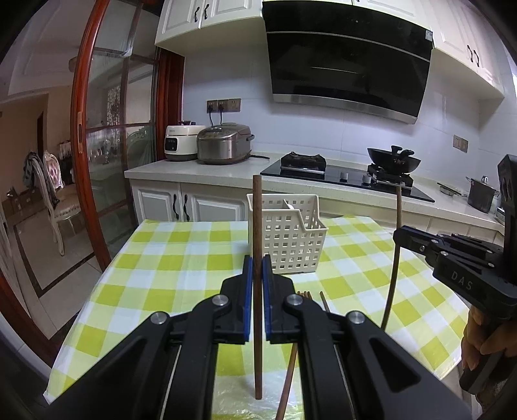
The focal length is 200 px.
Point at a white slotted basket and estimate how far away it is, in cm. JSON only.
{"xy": [293, 229], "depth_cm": 34.9}
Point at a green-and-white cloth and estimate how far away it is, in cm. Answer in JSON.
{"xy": [167, 267], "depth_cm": 39.3}
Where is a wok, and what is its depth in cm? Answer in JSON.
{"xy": [394, 162], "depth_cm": 73.3}
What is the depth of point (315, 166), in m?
0.888
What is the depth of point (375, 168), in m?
0.844
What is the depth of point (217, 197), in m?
0.842
